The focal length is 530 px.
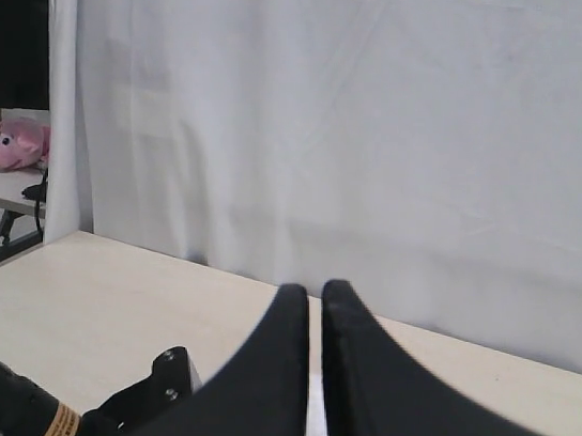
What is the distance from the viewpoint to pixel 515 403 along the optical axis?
25.18 inches

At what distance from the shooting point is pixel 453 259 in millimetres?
722

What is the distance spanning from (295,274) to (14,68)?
30.59 inches

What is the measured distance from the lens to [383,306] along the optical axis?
794 mm

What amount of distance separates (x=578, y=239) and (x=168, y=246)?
25.08 inches

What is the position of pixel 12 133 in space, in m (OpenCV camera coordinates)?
(-0.674, -0.207, 1.287)

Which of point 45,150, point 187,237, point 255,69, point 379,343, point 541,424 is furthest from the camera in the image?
point 45,150

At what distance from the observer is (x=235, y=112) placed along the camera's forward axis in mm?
799

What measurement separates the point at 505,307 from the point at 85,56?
2.465ft

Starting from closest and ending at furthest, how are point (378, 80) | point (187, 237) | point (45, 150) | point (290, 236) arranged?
point (378, 80) → point (290, 236) → point (187, 237) → point (45, 150)

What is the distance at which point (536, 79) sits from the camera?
1.995 ft

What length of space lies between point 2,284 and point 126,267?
0.184m

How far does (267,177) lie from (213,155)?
0.318 ft

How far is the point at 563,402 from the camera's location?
0.645m

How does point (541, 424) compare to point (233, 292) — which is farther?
point (233, 292)

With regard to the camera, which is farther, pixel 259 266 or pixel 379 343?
pixel 259 266

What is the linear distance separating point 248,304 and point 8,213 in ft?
3.078

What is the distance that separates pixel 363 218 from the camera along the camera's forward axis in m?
0.763

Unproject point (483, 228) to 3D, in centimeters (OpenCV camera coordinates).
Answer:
(25.1, 1.3, 69.1)

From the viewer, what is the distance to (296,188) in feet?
2.609

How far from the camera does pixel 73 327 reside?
2.443ft

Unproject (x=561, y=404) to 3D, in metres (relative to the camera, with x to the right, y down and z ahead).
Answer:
(0.323, 0.223, 0.643)

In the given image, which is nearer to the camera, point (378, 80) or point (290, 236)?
point (378, 80)
